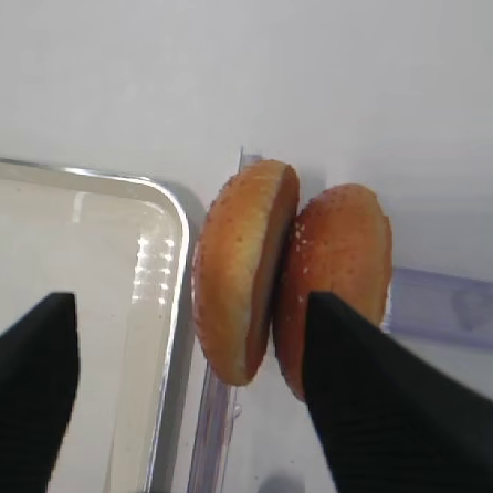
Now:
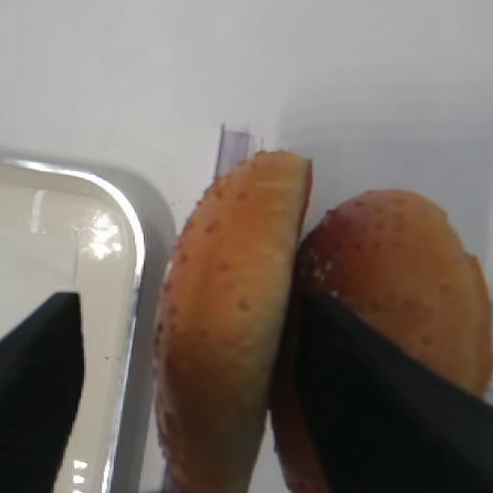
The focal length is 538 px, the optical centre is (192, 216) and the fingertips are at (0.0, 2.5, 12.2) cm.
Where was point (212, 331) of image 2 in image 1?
[222, 254]
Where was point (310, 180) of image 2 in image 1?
[293, 179]
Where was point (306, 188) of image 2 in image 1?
[287, 182]
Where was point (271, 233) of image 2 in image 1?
[257, 202]
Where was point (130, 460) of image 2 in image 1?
[177, 389]
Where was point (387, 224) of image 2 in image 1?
[336, 200]
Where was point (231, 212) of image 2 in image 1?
[236, 192]
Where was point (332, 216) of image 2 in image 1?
[310, 201]
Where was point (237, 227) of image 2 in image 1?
[238, 199]
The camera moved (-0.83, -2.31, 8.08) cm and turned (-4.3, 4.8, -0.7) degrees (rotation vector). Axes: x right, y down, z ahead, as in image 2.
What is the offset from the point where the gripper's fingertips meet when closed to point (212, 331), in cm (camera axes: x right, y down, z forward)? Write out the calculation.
In image 1: (222, 254)
Lens distortion: small
Corrected for the turn = (222, 254) rotated by (4.3, -4.8, 0.7) degrees = (177, 214)
Parallax in y = 214 - 331 = -117 px
Pixels from centre = 214 - 216 = -2 px
Depth = (focal length * move down - pixels from centre * move ahead) / parallax = (538 * (-2.31) - (-2) * 8.08) / (-117) = (-1242.78 - (-16.16)) / (-117) = -1226.62 / (-117) = 10.5 cm
Right of the camera = (x - centre x) * depth / focal length = (212 - 192) * 10.5 / 538 = 0.4 cm
Down from the camera = (y - centre y) * depth / focal length = (331 - 216) * 10.5 / 538 = 2.2 cm
Offset = (right, down, depth) - fingertips = (0.4, 2.2, 10.5) - (0.0, 2.5, 12.2) = (0.4, -0.3, -1.7) cm
Between the fingers? yes
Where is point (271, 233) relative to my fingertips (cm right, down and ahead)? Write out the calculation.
In image 1: (257, 202)
Lens distortion: small
Corrected for the turn = (257, 202) rotated by (4.3, -4.8, 0.7) degrees = (212, 162)
Parallax in y = 162 - 233 = -71 px
Pixels from centre = 162 - 216 = -54 px
Depth = (focal length * move down - pixels from centre * move ahead) / parallax = (538 * (-2.31) - (-54) * 8.08) / (-71) = (-1242.78 - (-436.32)) / (-71) = -806.46 / (-71) = 11.4 cm
Right of the camera = (x - centre x) * depth / focal length = (271 - 192) * 11.4 / 538 = 1.7 cm
Down from the camera = (y - centre y) * depth / focal length = (233 - 216) * 11.4 / 538 = 0.4 cm
Offset = (right, down, depth) - fingertips = (1.7, 0.4, 11.4) - (0.0, 2.5, 12.2) = (1.7, -2.1, -0.8) cm
Between the fingers? no
